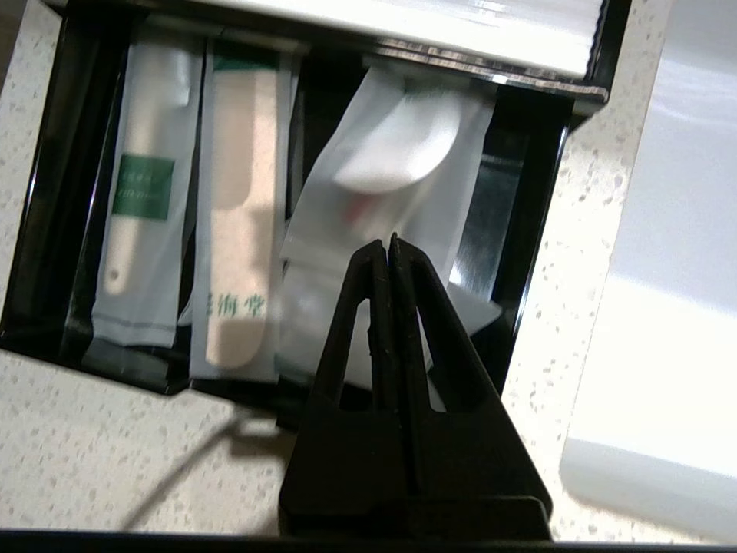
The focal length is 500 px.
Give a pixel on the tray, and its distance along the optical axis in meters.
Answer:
(54, 230), 0.221 meters

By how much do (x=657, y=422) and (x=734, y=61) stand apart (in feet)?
0.848

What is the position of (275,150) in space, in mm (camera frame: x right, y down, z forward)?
(-40, -53, 210)

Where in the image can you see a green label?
[143, 187]

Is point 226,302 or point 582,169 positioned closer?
point 226,302

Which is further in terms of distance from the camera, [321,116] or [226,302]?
[321,116]

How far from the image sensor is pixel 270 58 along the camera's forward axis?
0.211 meters

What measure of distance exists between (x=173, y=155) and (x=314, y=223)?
0.253 ft

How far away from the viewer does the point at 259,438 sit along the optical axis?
0.777 feet

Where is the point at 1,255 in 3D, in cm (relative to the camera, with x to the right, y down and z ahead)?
(-18.8, -1.1, 24.5)

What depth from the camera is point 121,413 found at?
0.240 meters

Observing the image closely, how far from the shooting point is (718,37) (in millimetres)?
343

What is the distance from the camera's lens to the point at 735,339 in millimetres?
373

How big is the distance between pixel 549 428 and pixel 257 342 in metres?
0.140

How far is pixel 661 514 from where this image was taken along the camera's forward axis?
0.233 m

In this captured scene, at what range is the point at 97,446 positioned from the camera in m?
0.239

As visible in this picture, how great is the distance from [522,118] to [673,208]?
9.17 inches

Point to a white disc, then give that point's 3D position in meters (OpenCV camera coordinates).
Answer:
(393, 153), at (0.009, -0.047, 0.192)

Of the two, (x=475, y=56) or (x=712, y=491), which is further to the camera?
(x=712, y=491)

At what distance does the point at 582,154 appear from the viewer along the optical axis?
242 mm
